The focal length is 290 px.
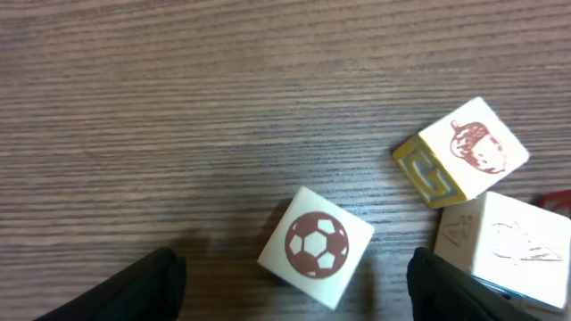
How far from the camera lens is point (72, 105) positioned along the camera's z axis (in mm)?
145

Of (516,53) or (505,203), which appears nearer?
(505,203)

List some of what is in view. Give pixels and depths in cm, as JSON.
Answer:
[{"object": "white cube", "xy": [504, 245], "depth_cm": 9.7}]

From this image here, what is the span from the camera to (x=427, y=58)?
15.2 centimetres

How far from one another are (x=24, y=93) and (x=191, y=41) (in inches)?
3.50

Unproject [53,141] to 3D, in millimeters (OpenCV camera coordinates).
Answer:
(-114, -10, 140)

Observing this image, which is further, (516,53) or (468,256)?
(516,53)

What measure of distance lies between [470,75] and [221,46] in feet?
0.430

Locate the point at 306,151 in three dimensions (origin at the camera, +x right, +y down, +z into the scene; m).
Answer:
(0.010, -0.005, 0.138)

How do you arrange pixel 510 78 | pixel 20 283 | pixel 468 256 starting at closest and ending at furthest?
1. pixel 468 256
2. pixel 20 283
3. pixel 510 78

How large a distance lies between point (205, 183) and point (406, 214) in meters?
0.092

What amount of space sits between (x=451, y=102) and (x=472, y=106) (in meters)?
0.037

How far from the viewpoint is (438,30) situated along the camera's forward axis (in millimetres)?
156

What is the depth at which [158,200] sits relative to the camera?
0.434ft

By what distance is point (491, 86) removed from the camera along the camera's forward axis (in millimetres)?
147

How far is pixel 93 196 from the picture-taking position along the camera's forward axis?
0.133 meters

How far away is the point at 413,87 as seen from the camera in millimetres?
147

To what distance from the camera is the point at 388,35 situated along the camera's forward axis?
0.511ft
